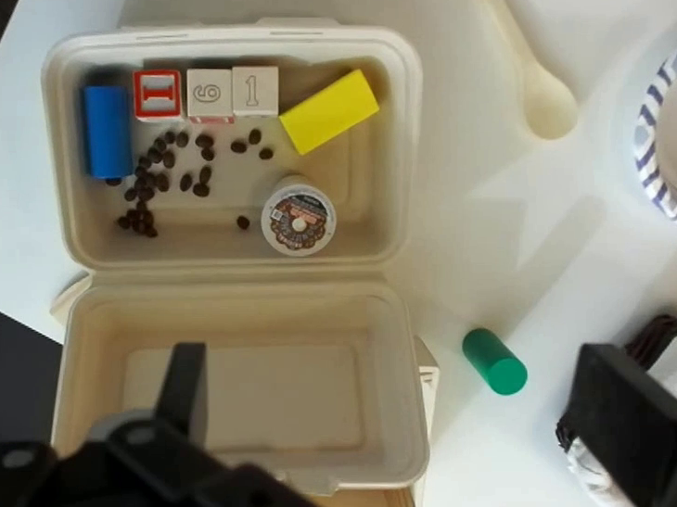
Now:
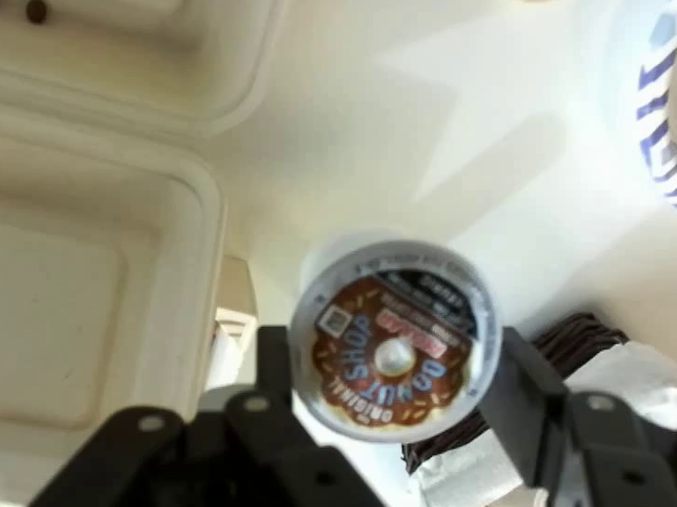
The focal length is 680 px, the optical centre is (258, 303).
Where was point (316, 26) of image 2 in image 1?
[427, 189]
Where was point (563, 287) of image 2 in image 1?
[641, 302]
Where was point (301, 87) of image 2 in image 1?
[427, 224]
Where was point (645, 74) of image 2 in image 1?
[639, 161]
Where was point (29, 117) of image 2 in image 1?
[288, 285]
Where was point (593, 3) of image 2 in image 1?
[594, 127]
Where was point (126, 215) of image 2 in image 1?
[347, 325]
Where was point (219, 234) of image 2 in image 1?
[407, 322]
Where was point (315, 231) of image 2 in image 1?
[457, 306]
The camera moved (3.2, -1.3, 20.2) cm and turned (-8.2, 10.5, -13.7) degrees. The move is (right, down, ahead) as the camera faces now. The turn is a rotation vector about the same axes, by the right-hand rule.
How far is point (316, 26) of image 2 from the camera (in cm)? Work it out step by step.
In image 1: (427, 189)
Lens distortion: small
Corrected for the turn = (427, 189) rotated by (8.2, -10.5, 13.7) degrees = (337, 121)
Parallax in y = 121 − 26 = 95 px
Pixels from centre = 121 − 303 = -182 px
Depth = (focal length × move down − pixels from centre × move ahead) / parallax = (680 × (-1.3) − (-182) × 20.2) / 95 = (-884 − (-3676.4)) / 95 = 2792.4 / 95 = 29.4 cm
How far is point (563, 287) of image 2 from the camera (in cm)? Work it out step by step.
In image 1: (641, 302)
Lens distortion: small
Corrected for the turn = (641, 302) rotated by (8.2, -10.5, 13.7) degrees = (493, 279)
Parallax in x = 493 − 563 = -70 px
Pixels from centre = 493 − 258 = 235 px
Depth = (focal length × move right − pixels from centre × move ahead) / parallax = (680 × 3.2 − 235 × 20.2) / (-70) = (2176 − 4747) / (-70) = -2571 / (-70) = 36.7 cm
